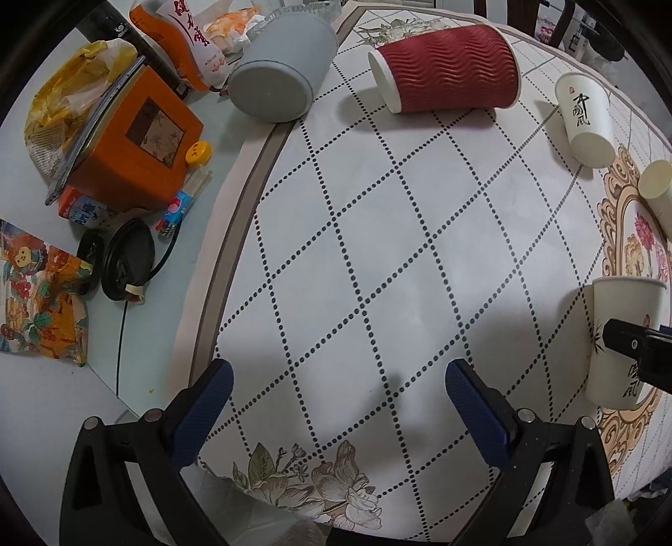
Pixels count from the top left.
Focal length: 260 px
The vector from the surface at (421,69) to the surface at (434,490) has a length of 30.5 cm.
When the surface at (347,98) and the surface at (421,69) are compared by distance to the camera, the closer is the surface at (421,69).
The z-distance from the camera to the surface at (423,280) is 16.2 cm.
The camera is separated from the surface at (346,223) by 17.8 cm.
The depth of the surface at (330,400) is 15.9 cm.
